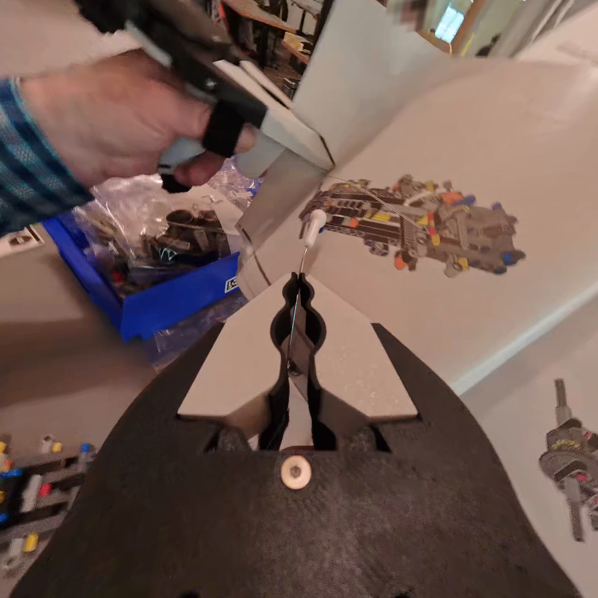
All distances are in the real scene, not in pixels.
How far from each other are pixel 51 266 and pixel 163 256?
0.198 meters

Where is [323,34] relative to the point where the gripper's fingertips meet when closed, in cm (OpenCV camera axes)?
(1.6, -15.8, 1.2)

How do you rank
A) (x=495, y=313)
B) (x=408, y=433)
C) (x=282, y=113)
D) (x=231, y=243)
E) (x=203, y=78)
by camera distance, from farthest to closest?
(x=231, y=243) > (x=282, y=113) > (x=203, y=78) > (x=495, y=313) > (x=408, y=433)

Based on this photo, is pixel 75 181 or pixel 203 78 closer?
pixel 203 78

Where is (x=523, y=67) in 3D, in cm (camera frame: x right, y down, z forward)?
(12.0, -12.4, 13.5)

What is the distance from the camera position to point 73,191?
194 mm

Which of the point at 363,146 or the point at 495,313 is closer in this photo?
the point at 495,313

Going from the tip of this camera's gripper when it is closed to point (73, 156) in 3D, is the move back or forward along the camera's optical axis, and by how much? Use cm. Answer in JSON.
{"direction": "forward", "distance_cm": 2.4}

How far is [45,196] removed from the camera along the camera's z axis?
189 millimetres

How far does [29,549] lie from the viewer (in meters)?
0.184

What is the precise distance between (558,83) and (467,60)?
0.054 metres

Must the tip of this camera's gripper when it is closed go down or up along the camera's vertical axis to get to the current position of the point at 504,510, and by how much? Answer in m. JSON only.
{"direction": "down", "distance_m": 0.055}

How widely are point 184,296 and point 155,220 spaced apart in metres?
0.090

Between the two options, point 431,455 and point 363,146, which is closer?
point 431,455

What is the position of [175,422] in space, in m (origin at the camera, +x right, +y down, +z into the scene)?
(-0.030, 0.030, 0.062)

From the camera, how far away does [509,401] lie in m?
0.120

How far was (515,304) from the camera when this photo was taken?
0.104 m

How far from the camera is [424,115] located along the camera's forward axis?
0.511 ft

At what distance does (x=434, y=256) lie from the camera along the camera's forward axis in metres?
0.123

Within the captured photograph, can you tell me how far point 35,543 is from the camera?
188 mm

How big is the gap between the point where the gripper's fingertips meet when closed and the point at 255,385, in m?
0.092

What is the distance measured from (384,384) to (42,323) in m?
0.381

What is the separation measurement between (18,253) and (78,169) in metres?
0.249

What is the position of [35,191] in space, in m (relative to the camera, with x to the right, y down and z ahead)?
(-0.191, -0.078, 0.182)

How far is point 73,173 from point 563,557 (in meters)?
0.350

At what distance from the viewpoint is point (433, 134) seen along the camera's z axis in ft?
0.486

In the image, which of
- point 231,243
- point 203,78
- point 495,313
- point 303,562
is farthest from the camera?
point 231,243
